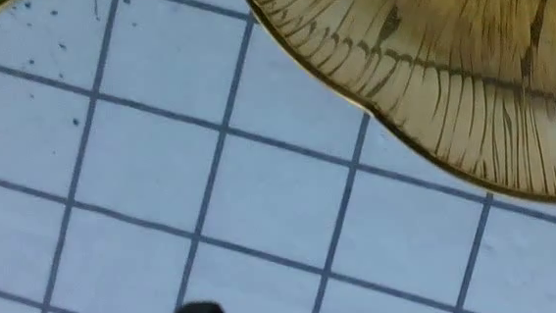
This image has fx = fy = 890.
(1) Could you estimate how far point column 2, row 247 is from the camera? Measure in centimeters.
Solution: 34.8 cm
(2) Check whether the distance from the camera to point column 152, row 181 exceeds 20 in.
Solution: no
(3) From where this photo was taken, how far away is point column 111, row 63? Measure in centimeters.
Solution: 33.0 cm
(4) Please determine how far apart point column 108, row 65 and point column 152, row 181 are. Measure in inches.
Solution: 1.7 in
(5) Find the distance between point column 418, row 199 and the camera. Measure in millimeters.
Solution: 305 mm
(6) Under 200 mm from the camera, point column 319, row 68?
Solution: no
